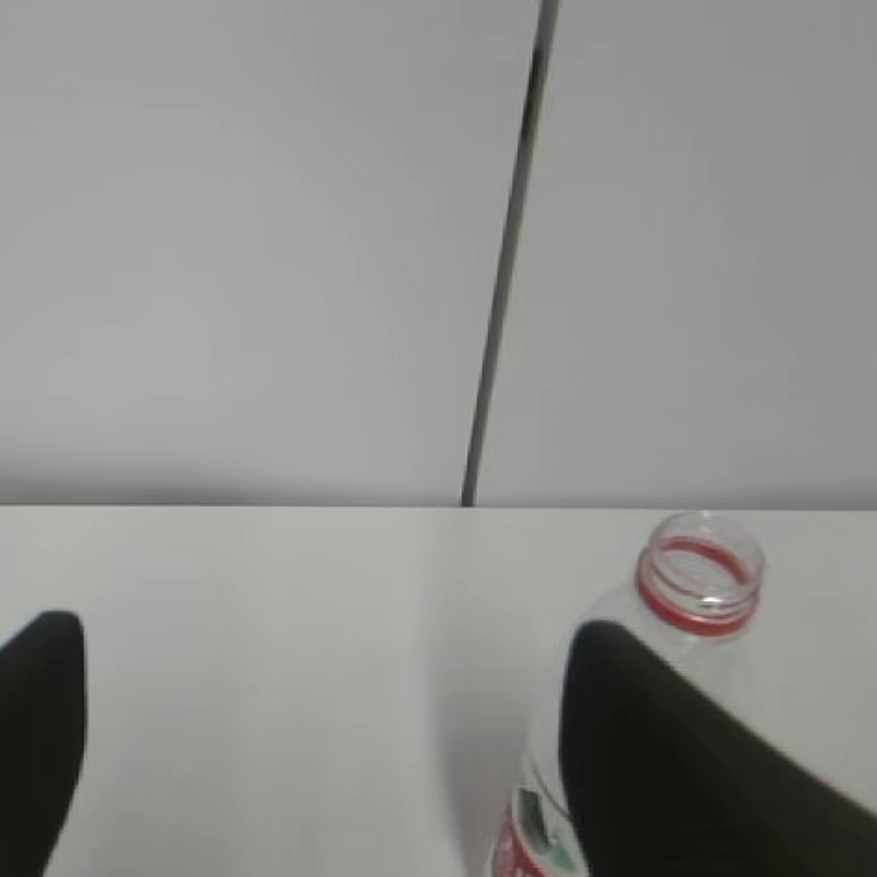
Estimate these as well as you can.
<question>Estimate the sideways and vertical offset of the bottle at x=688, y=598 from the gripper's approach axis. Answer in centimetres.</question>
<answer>It's 9.1 centimetres right and 5.2 centimetres down in the gripper's frame.</answer>
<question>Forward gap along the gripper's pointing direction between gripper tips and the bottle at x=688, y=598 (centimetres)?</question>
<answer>10.4 centimetres.</answer>
